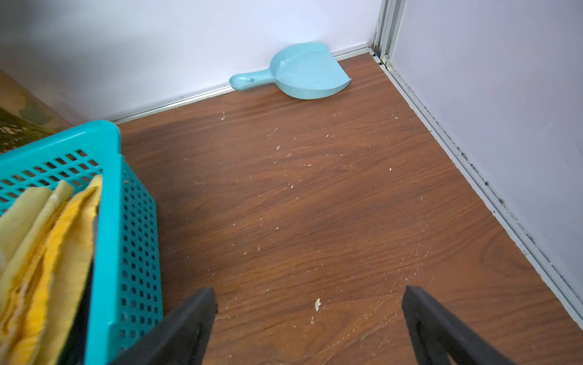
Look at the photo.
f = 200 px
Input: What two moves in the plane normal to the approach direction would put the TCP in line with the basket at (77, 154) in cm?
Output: 24.0 to the left, 1.5 up
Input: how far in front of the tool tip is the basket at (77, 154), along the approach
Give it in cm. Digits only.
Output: 14.8
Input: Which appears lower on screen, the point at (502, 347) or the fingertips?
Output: the point at (502, 347)
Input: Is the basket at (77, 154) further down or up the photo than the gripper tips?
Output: up
